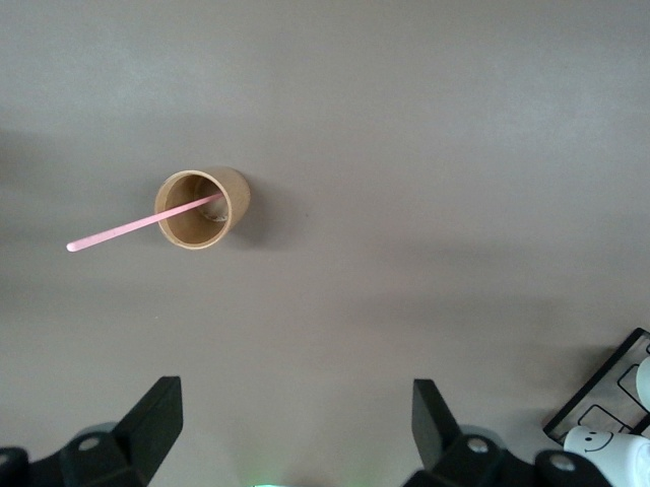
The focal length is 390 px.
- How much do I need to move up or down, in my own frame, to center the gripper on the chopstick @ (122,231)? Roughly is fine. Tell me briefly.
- Around 5 cm up, I think.
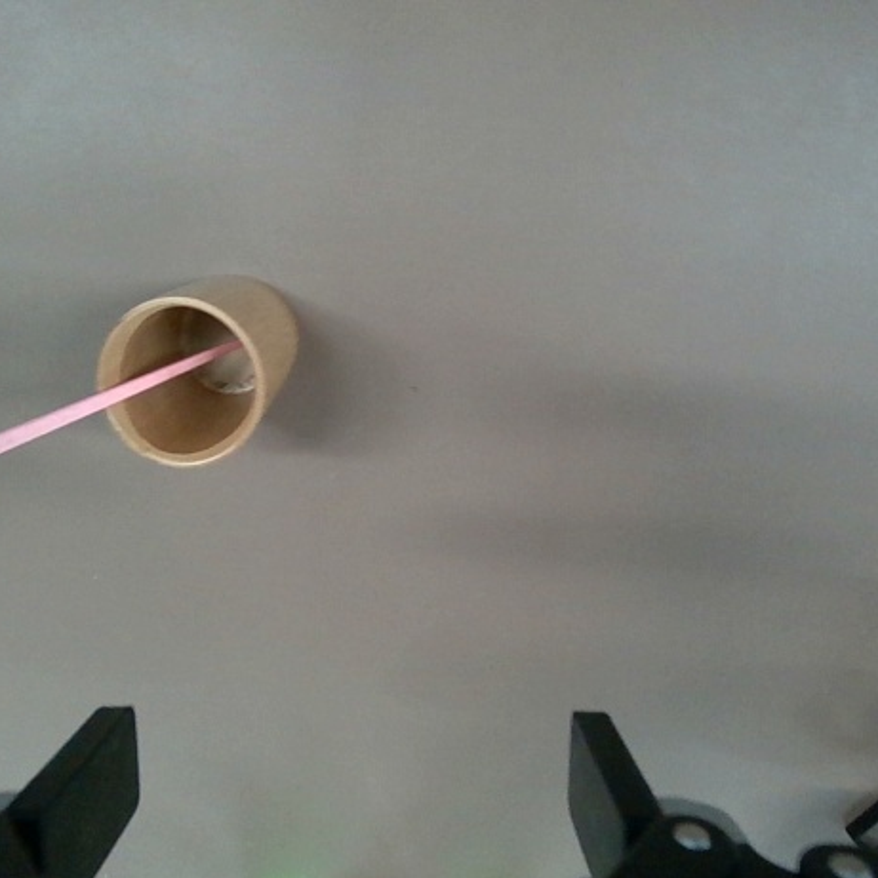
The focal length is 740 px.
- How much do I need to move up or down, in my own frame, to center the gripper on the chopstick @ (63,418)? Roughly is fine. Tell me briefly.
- Around 6 cm up, I think.
